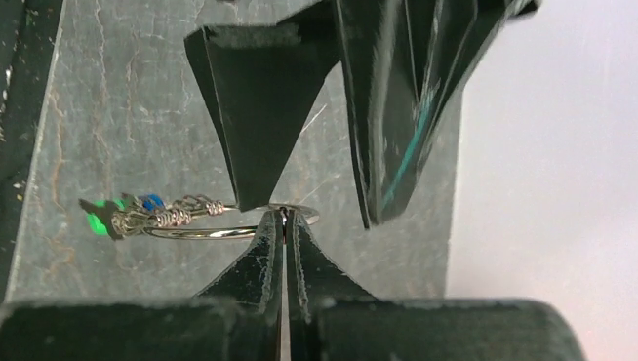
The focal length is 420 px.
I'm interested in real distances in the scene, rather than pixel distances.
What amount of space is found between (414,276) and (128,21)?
589 mm

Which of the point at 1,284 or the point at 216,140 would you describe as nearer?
the point at 1,284

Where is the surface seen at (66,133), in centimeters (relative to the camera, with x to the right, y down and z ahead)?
(-22.4, -4.2, 35.7)

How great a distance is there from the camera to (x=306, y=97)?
197 mm

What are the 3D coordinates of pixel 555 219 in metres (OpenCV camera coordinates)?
(0.389, 0.063, 0.717)

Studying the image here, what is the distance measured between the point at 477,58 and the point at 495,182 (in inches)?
27.91

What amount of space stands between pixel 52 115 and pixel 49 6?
0.311 feet

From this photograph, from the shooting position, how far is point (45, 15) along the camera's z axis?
34.2 centimetres

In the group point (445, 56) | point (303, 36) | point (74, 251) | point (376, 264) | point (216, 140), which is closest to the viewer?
point (445, 56)

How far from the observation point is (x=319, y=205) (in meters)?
0.577

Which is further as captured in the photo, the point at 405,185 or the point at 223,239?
the point at 223,239

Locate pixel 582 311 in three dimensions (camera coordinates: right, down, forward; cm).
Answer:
(40.5, 20.2, 67.4)

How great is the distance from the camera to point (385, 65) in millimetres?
119

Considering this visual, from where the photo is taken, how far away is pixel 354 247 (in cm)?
63.1

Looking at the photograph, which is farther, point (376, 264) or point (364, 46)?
point (376, 264)

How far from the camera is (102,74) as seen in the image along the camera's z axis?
0.377 metres

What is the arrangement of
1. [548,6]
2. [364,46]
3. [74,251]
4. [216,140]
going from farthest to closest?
[548,6]
[216,140]
[74,251]
[364,46]

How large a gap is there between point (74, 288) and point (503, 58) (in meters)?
0.794

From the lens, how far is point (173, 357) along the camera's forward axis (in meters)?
0.031

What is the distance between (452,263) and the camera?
2.718 ft

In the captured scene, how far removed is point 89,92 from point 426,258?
611mm

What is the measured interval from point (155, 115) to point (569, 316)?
68.1cm

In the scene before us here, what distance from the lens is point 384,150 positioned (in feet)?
0.404
